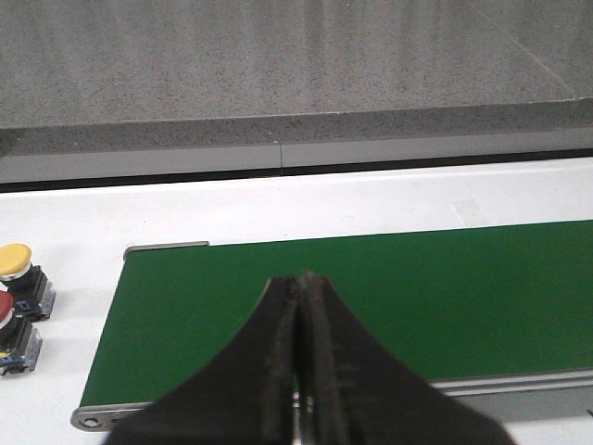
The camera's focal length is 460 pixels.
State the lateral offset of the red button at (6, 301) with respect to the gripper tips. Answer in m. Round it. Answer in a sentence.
The lateral offset of the red button at (6, 301) from the gripper fingertips is 0.24 meters to the left.

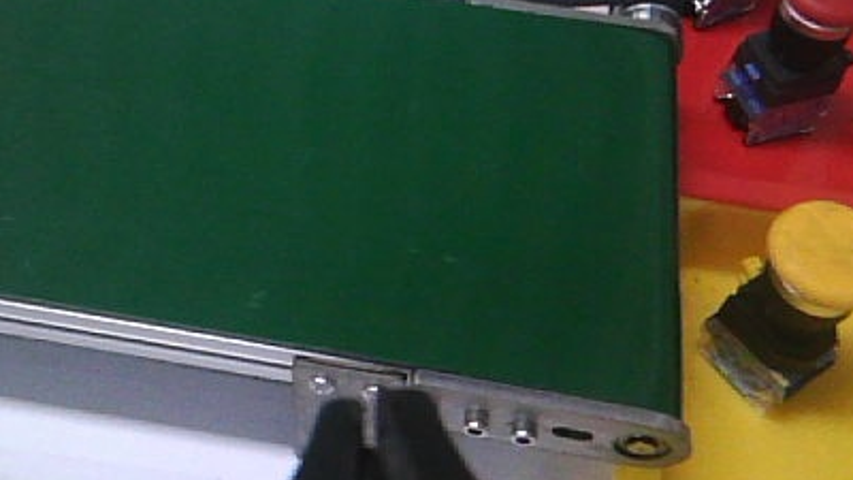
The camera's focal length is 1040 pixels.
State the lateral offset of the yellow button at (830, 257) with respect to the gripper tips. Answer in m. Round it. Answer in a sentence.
The lateral offset of the yellow button at (830, 257) from the gripper fingertips is 0.14 meters to the right.

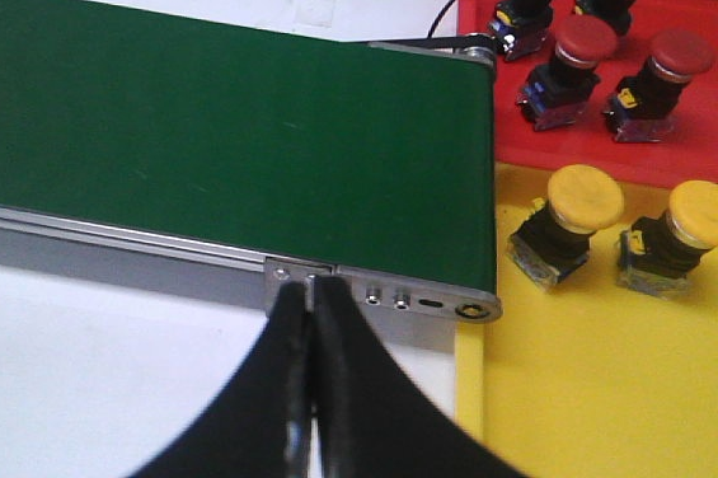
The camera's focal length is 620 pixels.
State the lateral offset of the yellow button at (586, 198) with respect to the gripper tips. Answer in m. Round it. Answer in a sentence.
The lateral offset of the yellow button at (586, 198) from the gripper fingertips is 0.14 meters to the right.

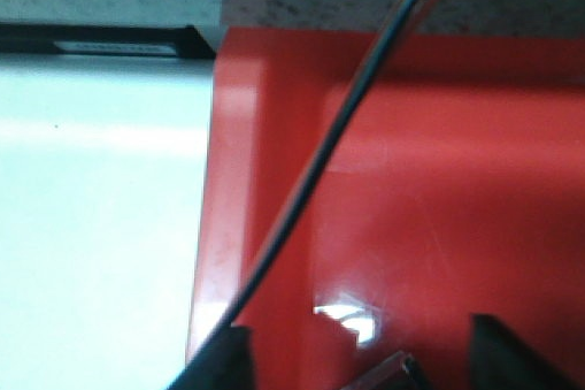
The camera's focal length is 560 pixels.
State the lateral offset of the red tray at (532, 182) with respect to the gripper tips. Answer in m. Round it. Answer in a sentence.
The lateral offset of the red tray at (532, 182) from the gripper fingertips is 0.05 meters to the right.

